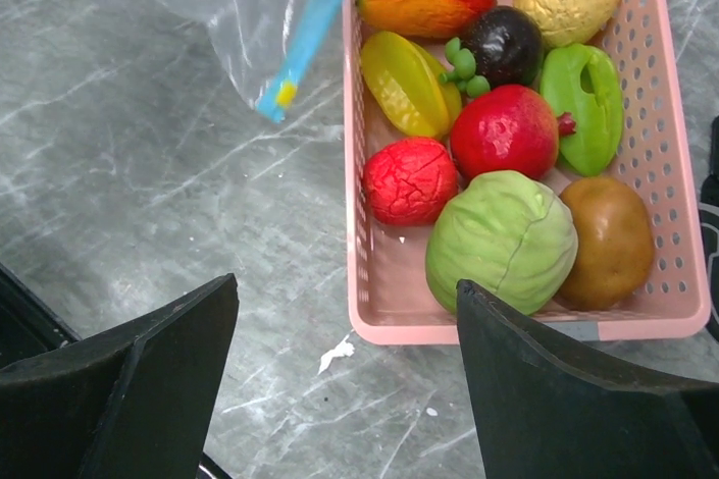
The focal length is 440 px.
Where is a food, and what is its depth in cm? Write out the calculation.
Location: (504, 240)
Edge pixels: (429, 241), (577, 243)
Span in the image = √((577 - 429)² + (243 - 241)²) = 148 px
True span ≈ 8.8 cm
Distance = focal length × true span / span in the image = 440 × 8.8 / 148 = 26.2 cm
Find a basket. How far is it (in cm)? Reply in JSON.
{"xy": [672, 305], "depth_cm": 27.3}
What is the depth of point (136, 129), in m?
0.383
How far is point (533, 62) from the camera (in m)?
0.311
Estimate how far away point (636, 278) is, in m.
0.284
